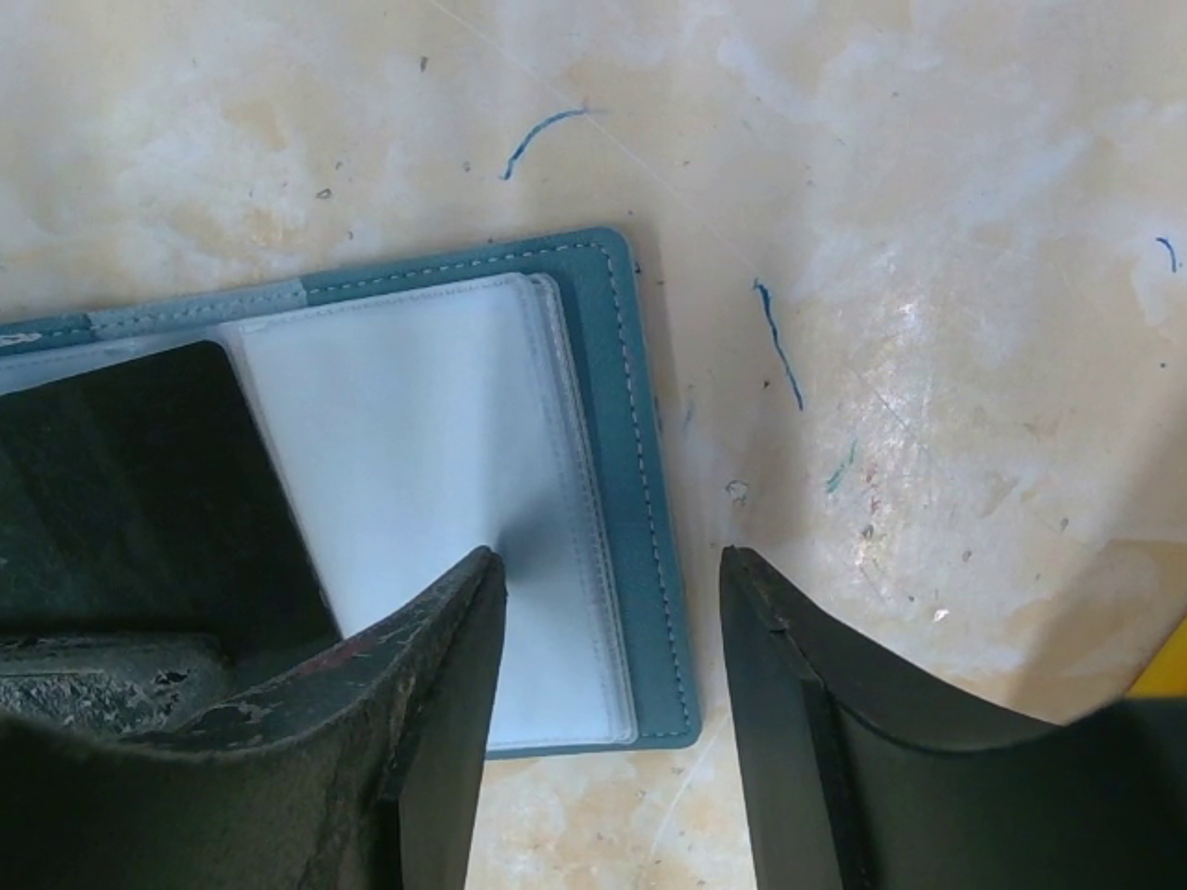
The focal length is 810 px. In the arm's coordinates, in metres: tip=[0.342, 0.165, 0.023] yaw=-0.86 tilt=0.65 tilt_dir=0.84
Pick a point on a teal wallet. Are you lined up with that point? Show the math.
Teal wallet: at (585, 258)
Where the gripper would land if it went straight down: (618, 552)
Gap right in the image ~ -0.006 m
Gap up in the image ~ 0.055 m
Image right, in the arm's axes = (cos(yaw), sin(yaw)) = (cos(-0.86), sin(-0.86)) = (0.652, -0.758)
Image up, in the arm's axes = (-sin(yaw), cos(yaw)) = (0.758, 0.652)
Move = gap right * image right + gap up * image up = -0.006 * (0.652, -0.758) + 0.055 * (0.758, 0.652) = (0.038, 0.040) m
New position = tip + move = (0.342, 0.165) + (0.038, 0.040) = (0.380, 0.205) m
Distance to move = sqrt(0.038**2 + 0.040**2) = 0.055 m
Lined up (within 0.02 m)? 0.055 >= 0.02, so no
